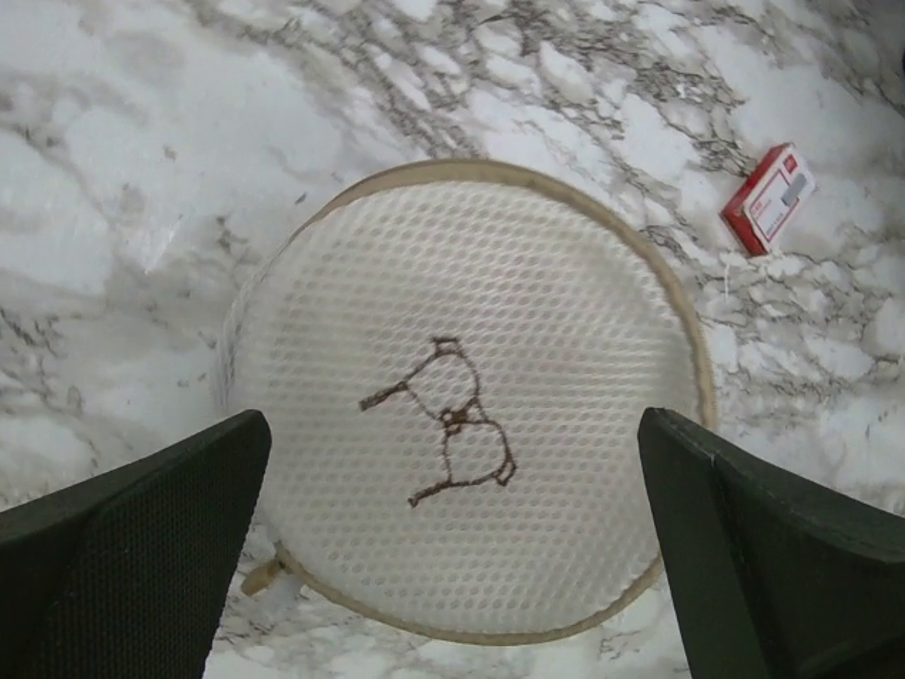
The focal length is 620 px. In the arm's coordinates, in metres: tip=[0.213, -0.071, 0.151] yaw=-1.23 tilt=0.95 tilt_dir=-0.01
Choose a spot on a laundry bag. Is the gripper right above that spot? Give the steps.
Laundry bag: at (465, 424)
Where the gripper would land: (385, 401)
Error right in the image: about 0.026 m
Error up in the image: about -0.008 m
Image right, in the arm's axes = (cos(yaw), sin(yaw)) = (cos(-1.23), sin(-1.23)) = (0.334, -0.942)
Image up, in the arm's axes = (-sin(yaw), cos(yaw)) = (0.942, 0.334)
Move = error right * image right + error up * image up = 0.026 * (0.334, -0.942) + (-0.008) * (0.942, 0.334) = (0.001, -0.027) m
New position = tip + move = (0.213, -0.071) + (0.001, -0.027) = (0.214, -0.098) m
Length of the move = sqrt(0.001^2 + (-0.027)^2) = 0.027 m
Lined up (within 0.02 m)? 0.027 >= 0.02, so no
